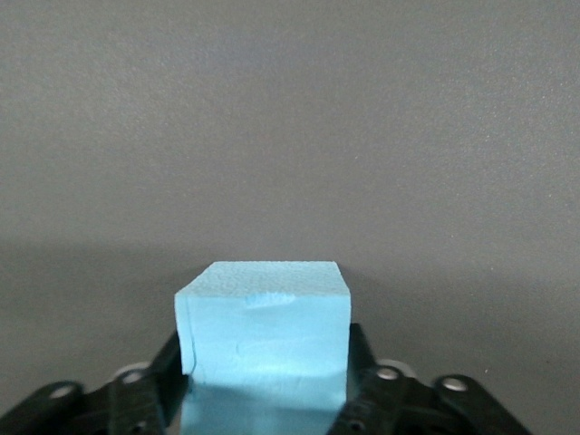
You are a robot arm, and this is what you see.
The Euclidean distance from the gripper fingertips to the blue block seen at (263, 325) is 4.6 centimeters.
